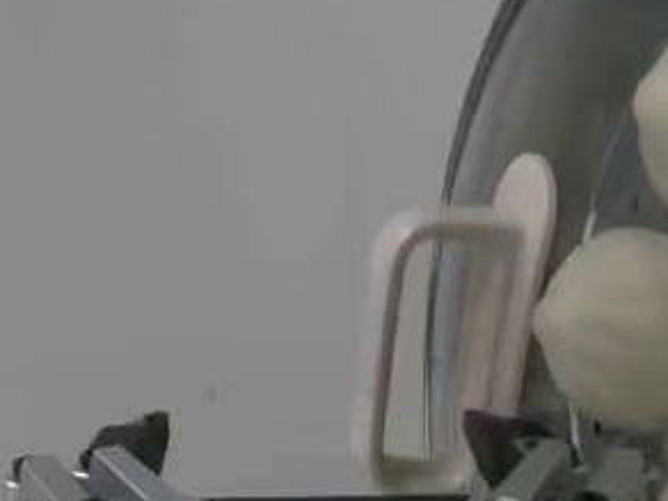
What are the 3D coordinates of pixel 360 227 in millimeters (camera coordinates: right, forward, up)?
(17, 523, 16)

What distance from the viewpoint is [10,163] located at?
48.6 centimetres

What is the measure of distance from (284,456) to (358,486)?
0.056 metres

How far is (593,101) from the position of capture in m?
0.321

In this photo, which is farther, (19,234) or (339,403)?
(339,403)

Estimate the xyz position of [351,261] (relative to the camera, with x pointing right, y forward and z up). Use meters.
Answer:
(0.011, 0.524, -0.008)

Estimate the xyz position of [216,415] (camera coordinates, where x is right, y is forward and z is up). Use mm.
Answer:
(-83, 518, -114)

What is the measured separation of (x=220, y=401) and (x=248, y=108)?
202mm

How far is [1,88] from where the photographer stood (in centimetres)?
48.1

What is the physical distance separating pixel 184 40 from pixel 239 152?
8.3 cm

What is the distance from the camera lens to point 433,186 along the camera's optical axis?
0.527 meters

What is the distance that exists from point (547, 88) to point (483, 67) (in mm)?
28

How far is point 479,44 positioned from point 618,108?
0.222 m

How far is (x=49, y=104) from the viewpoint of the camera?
1.595 ft

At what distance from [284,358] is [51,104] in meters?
0.233

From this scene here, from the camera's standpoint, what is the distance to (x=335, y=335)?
0.526 metres

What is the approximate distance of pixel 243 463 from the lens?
52.4 centimetres

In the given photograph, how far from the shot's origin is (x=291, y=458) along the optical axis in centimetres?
52.9

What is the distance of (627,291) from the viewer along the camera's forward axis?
0.278 meters
